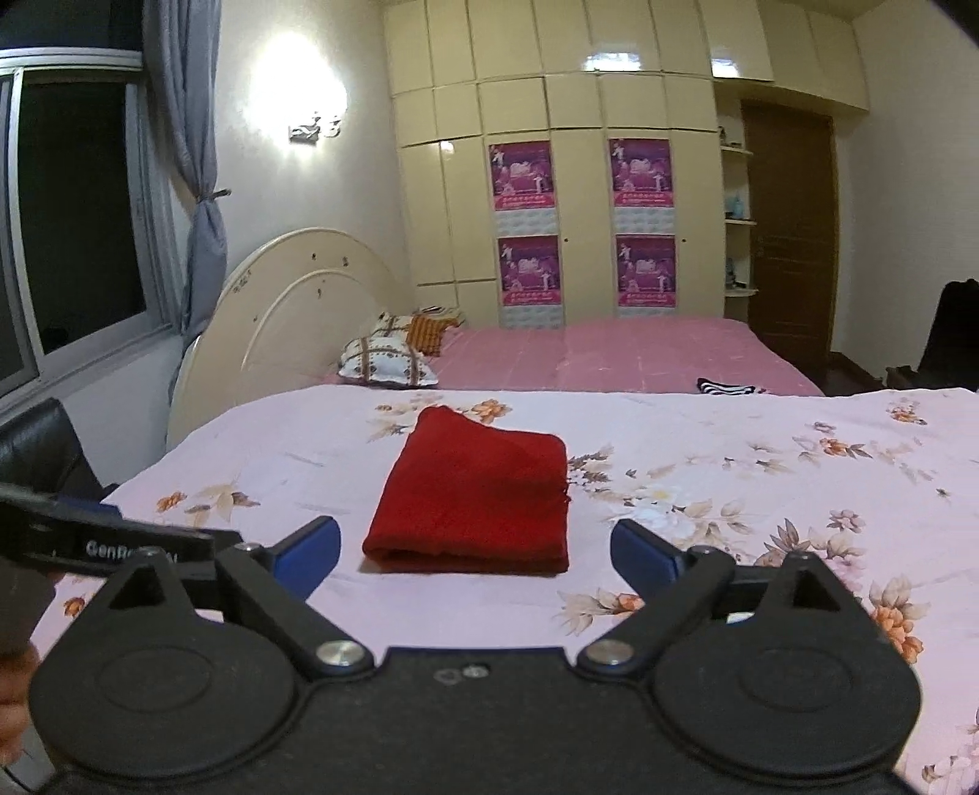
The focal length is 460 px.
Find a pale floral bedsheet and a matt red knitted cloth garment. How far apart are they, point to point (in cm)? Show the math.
Pale floral bedsheet: at (783, 490), depth ≈ 49.0 cm
Matt red knitted cloth garment: at (474, 498), depth ≈ 49.5 cm
Gap in the image plane ≈ 40.2 cm
Depth gap = 49.5 − 49.0 = 0.5 cm
Straight-line distance = √(gap in the image plane² + depth gap²) = √(40.2² + 0.5²) = 40.2 cm
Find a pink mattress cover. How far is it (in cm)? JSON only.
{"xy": [637, 354], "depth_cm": 168.3}
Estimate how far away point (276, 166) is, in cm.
151.1
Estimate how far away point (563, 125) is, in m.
2.286
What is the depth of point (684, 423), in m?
0.681
